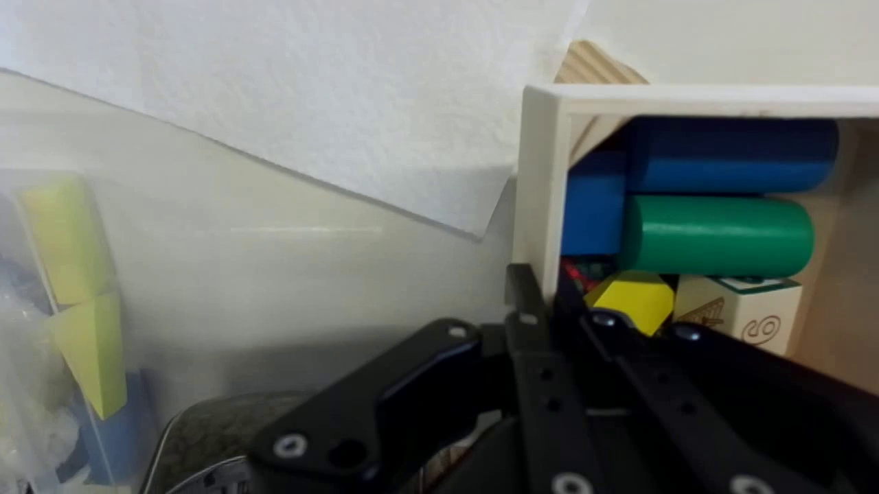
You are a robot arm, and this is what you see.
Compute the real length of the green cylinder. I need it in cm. around 6.1 cm
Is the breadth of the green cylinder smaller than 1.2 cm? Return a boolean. false
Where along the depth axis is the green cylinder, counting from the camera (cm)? around 16.7 cm
